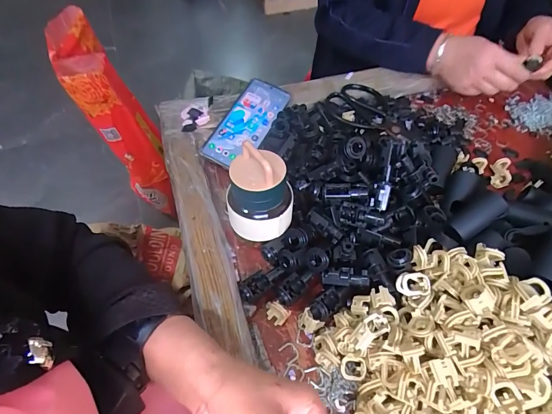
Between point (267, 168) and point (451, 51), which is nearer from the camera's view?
point (267, 168)

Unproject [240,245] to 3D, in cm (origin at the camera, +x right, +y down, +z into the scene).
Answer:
(-4.5, 4.8, 42.2)

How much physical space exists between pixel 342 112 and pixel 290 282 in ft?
1.005

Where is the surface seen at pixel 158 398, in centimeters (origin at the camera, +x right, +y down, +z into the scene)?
(-11.0, 17.9, 31.4)

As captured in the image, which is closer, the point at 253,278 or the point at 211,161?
the point at 253,278

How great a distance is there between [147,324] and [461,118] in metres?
0.573

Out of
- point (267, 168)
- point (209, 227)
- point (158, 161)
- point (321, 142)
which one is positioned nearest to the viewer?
point (267, 168)

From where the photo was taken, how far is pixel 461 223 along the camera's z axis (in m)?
0.365

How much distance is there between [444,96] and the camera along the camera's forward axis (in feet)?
2.002

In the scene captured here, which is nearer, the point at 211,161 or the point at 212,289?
the point at 212,289

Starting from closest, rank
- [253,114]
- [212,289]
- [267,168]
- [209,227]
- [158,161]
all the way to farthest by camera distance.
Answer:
[267,168]
[212,289]
[209,227]
[253,114]
[158,161]

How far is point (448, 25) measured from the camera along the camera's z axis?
64.6 centimetres

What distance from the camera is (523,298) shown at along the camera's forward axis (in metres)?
0.292

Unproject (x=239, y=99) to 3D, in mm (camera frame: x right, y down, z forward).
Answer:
(-59, -172, 537)

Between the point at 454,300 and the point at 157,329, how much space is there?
264 millimetres

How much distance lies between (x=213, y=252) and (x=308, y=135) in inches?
8.53

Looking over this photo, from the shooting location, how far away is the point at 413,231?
1.220 feet

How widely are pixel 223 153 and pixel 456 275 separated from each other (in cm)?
34.2

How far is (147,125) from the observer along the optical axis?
97.1 centimetres

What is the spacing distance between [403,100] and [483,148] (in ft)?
0.509

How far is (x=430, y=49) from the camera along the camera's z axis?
55.9cm

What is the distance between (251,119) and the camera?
524mm

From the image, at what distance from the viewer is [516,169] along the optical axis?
0.497 meters
